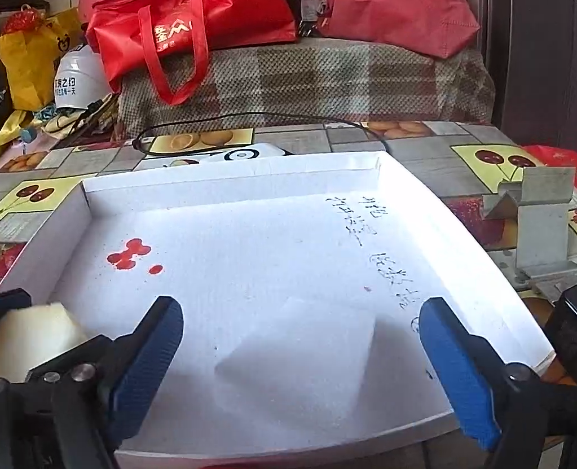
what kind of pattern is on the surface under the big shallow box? Tile-like squares with fruit pictures
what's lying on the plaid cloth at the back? Red bags
Depth of the spot at (305, 365) from the viewer? ~0.18 meters.
Give the depth of the grey metal bracket at (539, 219) relative to the camera. ~0.22 meters.
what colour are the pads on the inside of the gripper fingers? Blue
I'd like the distance from the camera to point (239, 168). ~0.31 meters.
